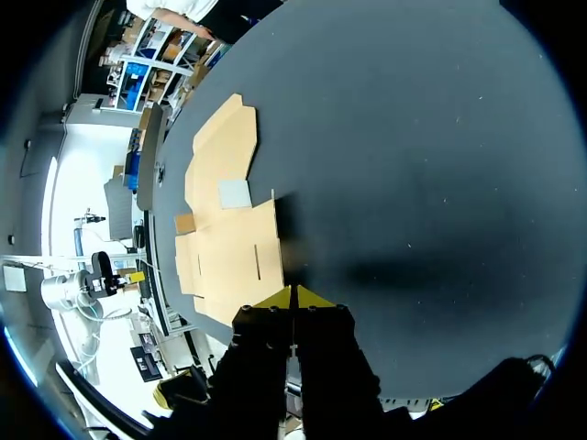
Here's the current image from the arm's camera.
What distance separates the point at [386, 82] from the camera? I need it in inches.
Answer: 5.1
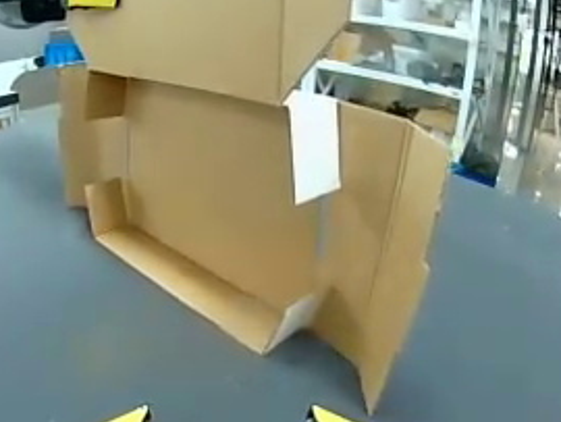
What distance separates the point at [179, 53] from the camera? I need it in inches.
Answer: 8.5
